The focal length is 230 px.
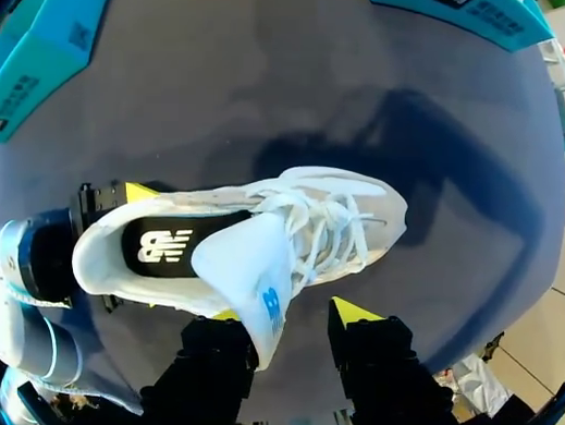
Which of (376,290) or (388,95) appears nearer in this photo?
(388,95)

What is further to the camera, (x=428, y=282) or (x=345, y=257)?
(x=428, y=282)

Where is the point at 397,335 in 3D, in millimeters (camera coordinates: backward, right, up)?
(-79, 49, -53)

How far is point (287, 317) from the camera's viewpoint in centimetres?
25.3

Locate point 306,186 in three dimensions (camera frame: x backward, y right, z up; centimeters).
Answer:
(-15.8, 1.7, 1.8)

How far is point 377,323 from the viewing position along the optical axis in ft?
0.29

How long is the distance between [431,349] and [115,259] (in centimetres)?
45.9

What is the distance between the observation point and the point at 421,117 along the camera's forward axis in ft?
0.72

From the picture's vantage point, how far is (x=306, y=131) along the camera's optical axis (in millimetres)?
221

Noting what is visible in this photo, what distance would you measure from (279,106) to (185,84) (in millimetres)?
108

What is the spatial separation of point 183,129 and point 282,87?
0.11 m

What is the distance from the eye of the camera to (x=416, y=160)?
228mm

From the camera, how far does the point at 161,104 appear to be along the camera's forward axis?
0.686ft

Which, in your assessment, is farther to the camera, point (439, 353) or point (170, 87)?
point (439, 353)

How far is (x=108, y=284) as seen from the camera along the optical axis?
13.5 centimetres

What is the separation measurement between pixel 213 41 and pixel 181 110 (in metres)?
0.09

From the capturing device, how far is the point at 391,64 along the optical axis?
8.21 inches
